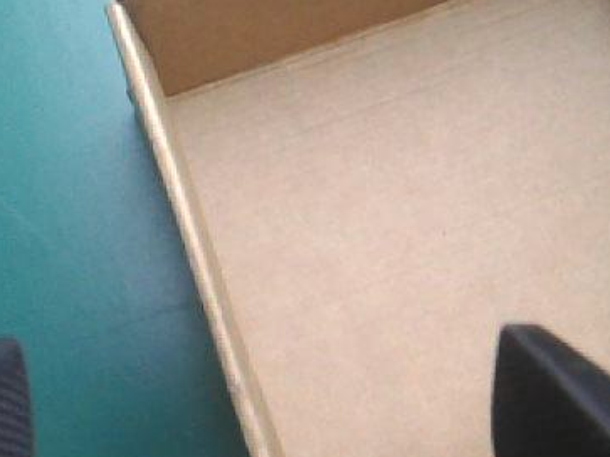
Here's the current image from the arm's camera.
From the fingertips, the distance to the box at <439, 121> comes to 229 mm.
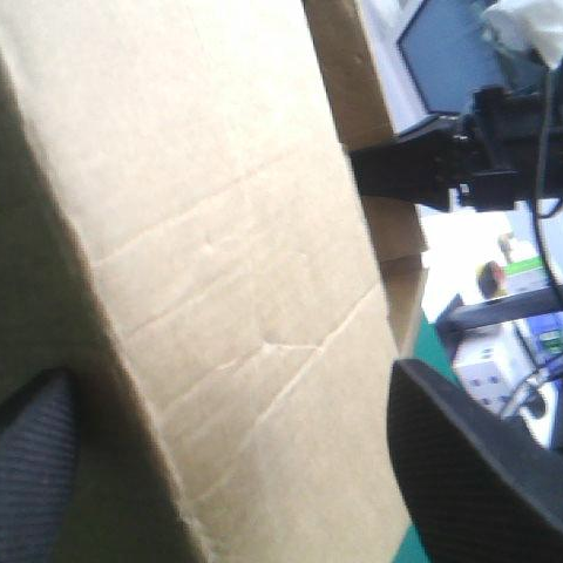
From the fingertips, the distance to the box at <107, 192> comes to 52 mm.
